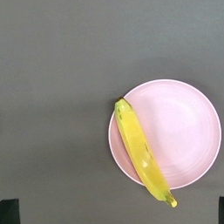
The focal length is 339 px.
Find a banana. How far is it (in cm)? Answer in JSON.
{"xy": [145, 154], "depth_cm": 57.2}
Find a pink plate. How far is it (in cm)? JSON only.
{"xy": [186, 127], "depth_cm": 60.4}
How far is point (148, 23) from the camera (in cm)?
59.8
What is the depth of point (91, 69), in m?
0.608
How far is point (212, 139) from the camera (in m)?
0.595
